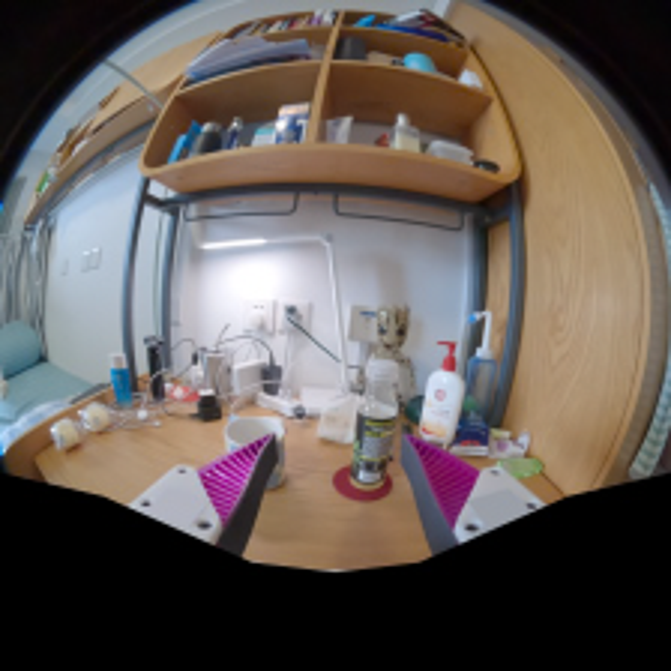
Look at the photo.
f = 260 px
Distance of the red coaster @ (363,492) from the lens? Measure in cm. About 32.0 centimeters from the camera.
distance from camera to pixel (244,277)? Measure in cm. About 66.0 centimeters from the camera.
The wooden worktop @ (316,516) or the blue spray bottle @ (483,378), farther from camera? That would be the blue spray bottle.
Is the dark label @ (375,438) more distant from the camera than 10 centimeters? yes
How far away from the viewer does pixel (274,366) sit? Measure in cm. Somewhere near 58.7 centimeters.
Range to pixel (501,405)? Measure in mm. 471 millimeters from the camera.
